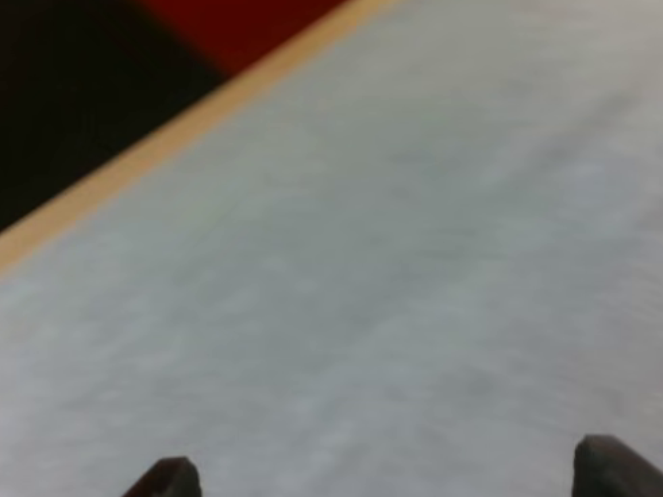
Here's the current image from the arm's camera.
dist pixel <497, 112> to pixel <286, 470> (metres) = 0.306
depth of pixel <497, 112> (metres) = 0.610
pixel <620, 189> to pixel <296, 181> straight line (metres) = 0.229
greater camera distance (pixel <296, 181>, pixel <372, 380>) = pixel <296, 181>
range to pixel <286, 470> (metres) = 0.471
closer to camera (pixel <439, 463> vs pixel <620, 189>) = pixel <439, 463>
